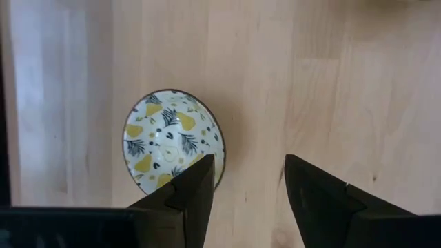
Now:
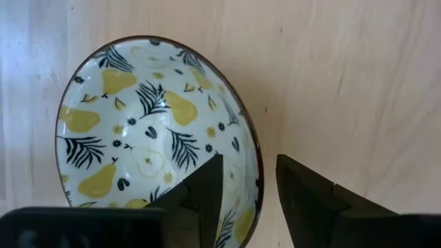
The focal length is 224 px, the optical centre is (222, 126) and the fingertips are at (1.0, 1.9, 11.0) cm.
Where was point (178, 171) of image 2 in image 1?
[186, 156]
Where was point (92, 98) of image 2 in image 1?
[140, 119]
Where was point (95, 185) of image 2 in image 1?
[142, 166]
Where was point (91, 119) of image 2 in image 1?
[139, 130]
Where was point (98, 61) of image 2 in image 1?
[145, 100]
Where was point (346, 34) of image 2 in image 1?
[267, 79]
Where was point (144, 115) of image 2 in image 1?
[165, 126]
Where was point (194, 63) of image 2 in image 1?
[192, 100]
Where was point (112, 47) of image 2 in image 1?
[153, 94]
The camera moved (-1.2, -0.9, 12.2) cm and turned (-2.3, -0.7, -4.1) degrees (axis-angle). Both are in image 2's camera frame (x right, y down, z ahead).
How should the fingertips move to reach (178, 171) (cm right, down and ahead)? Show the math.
Match in image 1: (186, 156)
Lens distortion: small
Corrected for the turn = (186, 156) rotated by (2.3, 0.7, 4.1) degrees = (187, 144)
Shift in y = 144 - 171 = -27 px
Pixels from centre = 144 - 126 = 18 px
Depth = (focal length * move down - pixels from centre * move ahead) / shift = (224 * (-0.9) - 18 * 12.2) / (-27) = (-201.6 - 219.6) / (-27) = -421.2 / (-27) = 15.6 cm
Right of the camera = (x - centre x) * depth / focal length = (178 - 222) * 15.6 / 224 = -3.1 cm
Down from the camera = (y - centre y) * depth / focal length = (171 - 126) * 15.6 / 224 = 3.1 cm
From the fingertips = (right, down, depth) - fingertips = (-3.1, 3.1, 15.6) - (1.0, 1.9, 11.0) = (-4.1, 1.2, 4.6) cm
Would the fingertips close on that exact spot? no
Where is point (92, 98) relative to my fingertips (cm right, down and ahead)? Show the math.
Match in image 1: (140, 119)
Lens distortion: small
Corrected for the turn = (140, 119) rotated by (2.3, 0.7, 4.1) degrees = (144, 104)
Shift in x = 144 - 92 = 52 px
Pixels from centre = 144 - 222 = -78 px
Depth = (focal length * move right - pixels from centre * move ahead) / shift = (224 * (-1.2) - (-78) * 12.2) / 52 = (-268.8 - (-951.6)) / 52 = 682.8 / 52 = 13.1 cm
Right of the camera = (x - centre x) * depth / focal length = (92 - 222) * 13.1 / 224 = -7.6 cm
Down from the camera = (y - centre y) * depth / focal length = (98 - 126) * 13.1 / 224 = -1.6 cm
From the fingertips = (right, down, depth) - fingertips = (-7.6, -1.6, 13.1) - (1.0, 1.9, 11.0) = (-8.6, -3.5, 2.1) cm
Would the fingertips close on that exact spot? no
